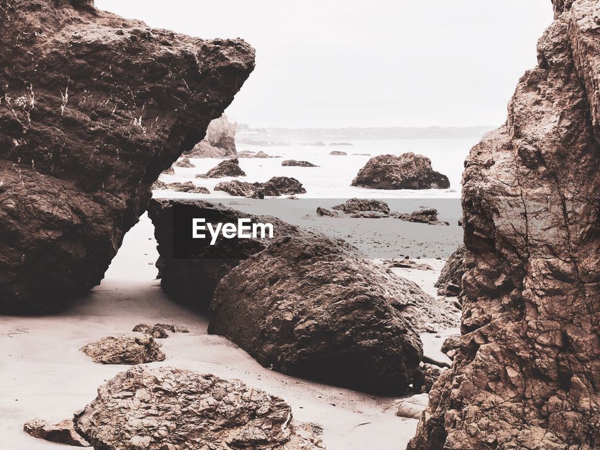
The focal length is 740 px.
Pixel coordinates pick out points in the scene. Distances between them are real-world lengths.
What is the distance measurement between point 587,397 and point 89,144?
4.92 m

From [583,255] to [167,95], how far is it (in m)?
4.62

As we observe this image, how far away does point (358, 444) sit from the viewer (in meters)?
4.39

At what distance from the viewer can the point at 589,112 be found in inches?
146

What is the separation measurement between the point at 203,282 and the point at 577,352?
16.0ft

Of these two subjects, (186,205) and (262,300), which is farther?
(186,205)

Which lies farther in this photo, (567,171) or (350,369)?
(350,369)

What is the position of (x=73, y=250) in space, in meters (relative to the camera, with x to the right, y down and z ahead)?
(-2.12, 0.24, 6.93)

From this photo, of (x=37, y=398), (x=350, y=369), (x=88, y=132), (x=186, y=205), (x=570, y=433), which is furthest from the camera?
(x=186, y=205)

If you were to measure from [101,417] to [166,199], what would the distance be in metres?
4.98

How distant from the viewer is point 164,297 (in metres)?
8.18

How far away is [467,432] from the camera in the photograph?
3711 millimetres

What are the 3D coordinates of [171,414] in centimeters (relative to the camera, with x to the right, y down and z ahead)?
(-63, 93, 364)

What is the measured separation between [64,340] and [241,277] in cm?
160

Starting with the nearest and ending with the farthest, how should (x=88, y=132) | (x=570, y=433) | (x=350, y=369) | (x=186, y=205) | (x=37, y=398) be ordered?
(x=570, y=433) → (x=37, y=398) → (x=350, y=369) → (x=88, y=132) → (x=186, y=205)

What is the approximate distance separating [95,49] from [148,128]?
85 centimetres

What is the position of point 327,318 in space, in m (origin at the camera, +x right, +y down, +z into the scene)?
(0.21, 0.73, 5.81)

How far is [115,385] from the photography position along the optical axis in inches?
151

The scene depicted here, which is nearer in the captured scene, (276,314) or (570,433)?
(570,433)

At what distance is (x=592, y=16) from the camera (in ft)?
11.7

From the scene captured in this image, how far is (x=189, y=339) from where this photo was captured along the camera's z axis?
255 inches

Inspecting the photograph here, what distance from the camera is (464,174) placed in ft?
13.5

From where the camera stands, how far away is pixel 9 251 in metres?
6.62
